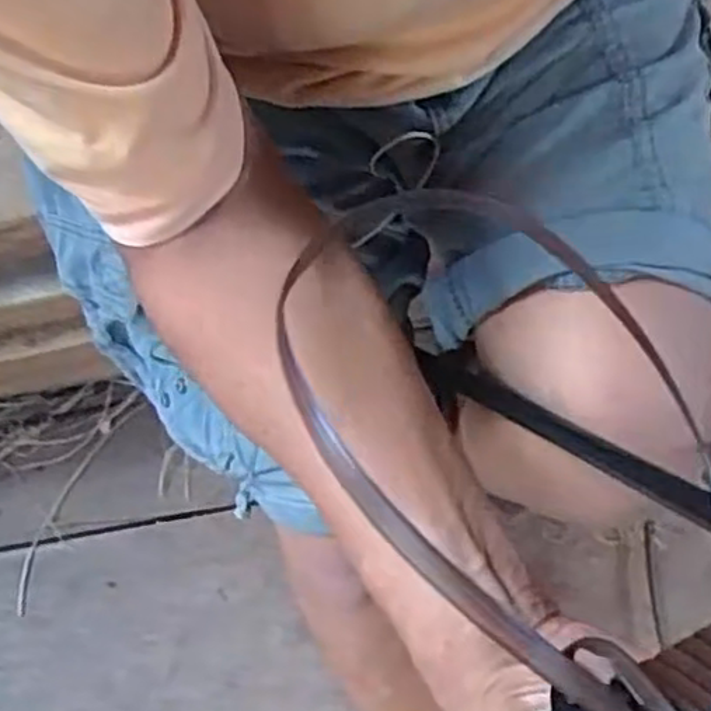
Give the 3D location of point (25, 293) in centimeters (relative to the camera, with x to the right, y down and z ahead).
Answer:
(-24.3, -4.6, 63.1)

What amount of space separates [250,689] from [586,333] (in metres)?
0.523

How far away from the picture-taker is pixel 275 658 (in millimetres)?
799

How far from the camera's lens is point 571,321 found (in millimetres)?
425

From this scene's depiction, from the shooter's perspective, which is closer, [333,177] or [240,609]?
[333,177]

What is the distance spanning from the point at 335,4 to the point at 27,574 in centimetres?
61.5

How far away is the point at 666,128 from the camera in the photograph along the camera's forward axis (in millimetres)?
440

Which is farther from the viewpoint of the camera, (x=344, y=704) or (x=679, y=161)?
(x=344, y=704)

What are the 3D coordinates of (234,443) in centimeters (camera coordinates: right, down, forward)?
(-7.3, 5.3, 52.2)

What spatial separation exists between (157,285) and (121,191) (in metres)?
0.043

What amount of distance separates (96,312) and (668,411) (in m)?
0.339

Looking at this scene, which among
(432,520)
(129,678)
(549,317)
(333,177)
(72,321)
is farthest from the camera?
(129,678)

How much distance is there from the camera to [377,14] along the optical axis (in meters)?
0.383

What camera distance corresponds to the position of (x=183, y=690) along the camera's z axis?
2.524 feet

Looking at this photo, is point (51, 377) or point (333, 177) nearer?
point (333, 177)

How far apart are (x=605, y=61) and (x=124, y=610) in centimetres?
60.1

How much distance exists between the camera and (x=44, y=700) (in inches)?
29.28

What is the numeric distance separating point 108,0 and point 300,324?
0.131m

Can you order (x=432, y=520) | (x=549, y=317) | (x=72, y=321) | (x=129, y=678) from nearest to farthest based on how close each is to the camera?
(x=432, y=520)
(x=549, y=317)
(x=72, y=321)
(x=129, y=678)

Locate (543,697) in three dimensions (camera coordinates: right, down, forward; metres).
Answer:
(0.059, 0.108, 0.279)

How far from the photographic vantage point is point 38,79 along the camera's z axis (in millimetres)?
286

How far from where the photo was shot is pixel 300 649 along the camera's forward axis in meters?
0.808

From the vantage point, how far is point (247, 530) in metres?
0.837
